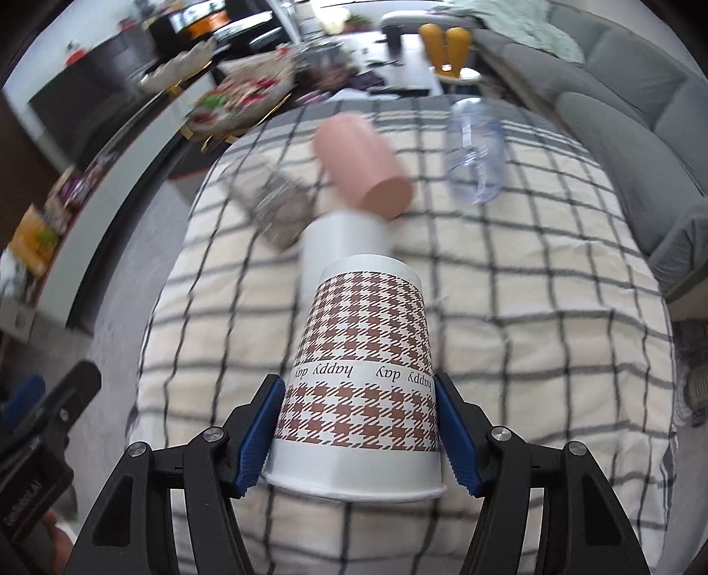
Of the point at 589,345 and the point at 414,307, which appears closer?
the point at 414,307

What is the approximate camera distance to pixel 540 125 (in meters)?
0.316

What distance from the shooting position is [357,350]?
0.294 ft

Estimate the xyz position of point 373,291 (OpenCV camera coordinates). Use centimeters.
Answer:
(0.8, 0.1, 10.7)

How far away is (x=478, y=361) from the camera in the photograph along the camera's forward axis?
0.187 metres

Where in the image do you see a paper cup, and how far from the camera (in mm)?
(363, 358), 87 mm

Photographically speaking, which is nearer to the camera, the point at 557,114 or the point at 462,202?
the point at 462,202

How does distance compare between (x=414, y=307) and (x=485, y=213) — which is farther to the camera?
(x=485, y=213)

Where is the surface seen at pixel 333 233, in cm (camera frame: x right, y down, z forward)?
(-1.4, -3.6, 18.7)

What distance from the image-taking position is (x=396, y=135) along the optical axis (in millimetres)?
329

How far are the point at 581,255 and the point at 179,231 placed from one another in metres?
1.373

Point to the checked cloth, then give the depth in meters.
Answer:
[534,336], 0.187 meters

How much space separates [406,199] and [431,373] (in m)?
0.183

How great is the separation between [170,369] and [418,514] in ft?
0.826

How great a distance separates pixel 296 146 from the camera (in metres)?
0.350

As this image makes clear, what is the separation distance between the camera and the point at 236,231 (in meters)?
0.288

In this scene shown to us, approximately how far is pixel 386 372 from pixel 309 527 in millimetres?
164

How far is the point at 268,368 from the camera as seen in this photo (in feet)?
0.689

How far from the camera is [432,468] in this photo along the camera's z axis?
73 millimetres
